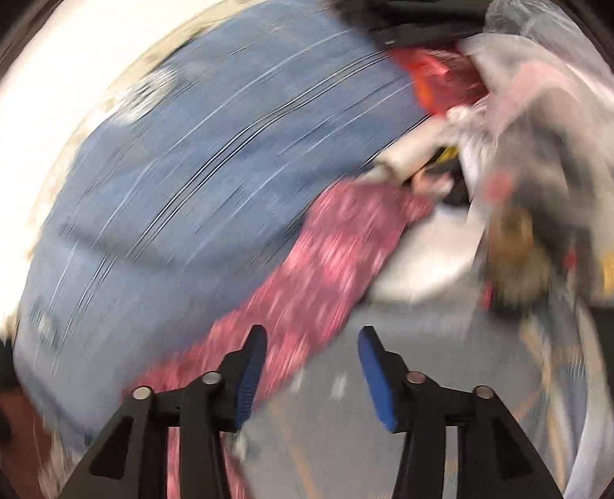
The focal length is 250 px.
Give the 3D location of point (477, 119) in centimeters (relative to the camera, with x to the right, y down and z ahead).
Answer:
(22.4, -17.7, 23.1)

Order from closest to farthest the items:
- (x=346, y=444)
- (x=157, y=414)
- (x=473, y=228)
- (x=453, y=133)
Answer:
(x=157, y=414)
(x=346, y=444)
(x=473, y=228)
(x=453, y=133)

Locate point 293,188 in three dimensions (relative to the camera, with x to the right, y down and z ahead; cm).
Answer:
(-1.8, -8.2, 32.1)

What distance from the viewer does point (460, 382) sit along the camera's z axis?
5.30 inches

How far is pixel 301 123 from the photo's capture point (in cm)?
30.6

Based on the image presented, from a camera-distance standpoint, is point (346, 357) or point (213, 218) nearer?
point (346, 357)

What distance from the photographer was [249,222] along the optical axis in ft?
1.039

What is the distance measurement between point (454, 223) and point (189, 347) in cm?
41.4

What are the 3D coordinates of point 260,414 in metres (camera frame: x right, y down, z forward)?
(-0.050, 0.173, 0.212)

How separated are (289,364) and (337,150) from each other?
279 mm

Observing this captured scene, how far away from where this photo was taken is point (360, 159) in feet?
1.067

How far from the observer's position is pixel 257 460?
17.3 cm

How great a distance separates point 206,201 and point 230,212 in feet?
0.121

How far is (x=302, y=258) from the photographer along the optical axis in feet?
1.044

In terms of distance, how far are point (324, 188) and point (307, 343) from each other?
20.2 cm

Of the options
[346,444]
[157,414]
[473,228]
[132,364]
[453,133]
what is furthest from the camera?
[132,364]

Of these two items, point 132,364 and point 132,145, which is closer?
point 132,145

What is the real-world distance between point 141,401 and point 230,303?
0.288 m

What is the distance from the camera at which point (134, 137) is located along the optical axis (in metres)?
0.268

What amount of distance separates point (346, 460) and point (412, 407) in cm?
14.0

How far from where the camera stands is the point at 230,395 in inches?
2.75

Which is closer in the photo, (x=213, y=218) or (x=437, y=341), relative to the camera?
(x=437, y=341)

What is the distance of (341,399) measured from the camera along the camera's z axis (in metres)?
0.181
